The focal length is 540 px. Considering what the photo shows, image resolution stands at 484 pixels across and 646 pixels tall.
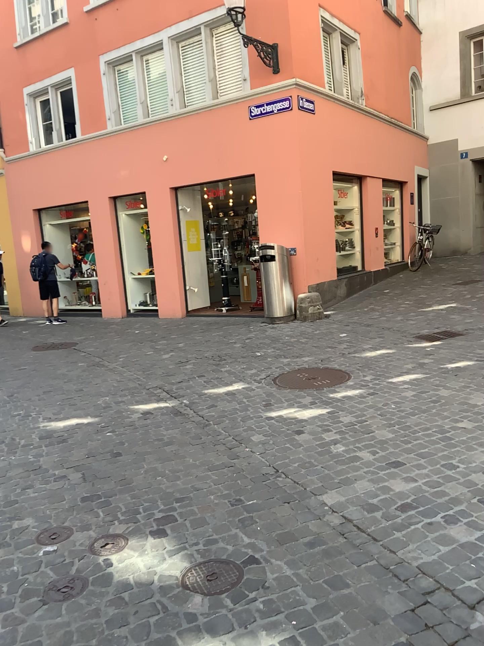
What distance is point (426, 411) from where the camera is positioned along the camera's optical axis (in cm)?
390

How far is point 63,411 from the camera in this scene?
15.7ft

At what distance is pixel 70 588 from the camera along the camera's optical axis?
218cm

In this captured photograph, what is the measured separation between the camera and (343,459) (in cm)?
327

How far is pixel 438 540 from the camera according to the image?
7.64 feet

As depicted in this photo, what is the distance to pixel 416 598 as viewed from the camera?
1.99 m

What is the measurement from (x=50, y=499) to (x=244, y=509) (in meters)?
1.10

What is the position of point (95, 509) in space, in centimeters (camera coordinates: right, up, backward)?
(-77, -99, -284)

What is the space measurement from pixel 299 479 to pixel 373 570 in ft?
3.01

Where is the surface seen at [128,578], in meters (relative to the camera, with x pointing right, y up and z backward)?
(-0.47, -1.06, -2.22)

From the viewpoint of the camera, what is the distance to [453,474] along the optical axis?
2885 millimetres

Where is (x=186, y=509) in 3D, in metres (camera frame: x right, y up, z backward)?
(-0.29, -0.98, -2.79)

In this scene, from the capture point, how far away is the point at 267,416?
423cm

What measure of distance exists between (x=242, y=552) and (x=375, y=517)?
68 cm

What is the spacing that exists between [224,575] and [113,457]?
1.61 metres

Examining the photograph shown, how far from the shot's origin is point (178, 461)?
3449mm
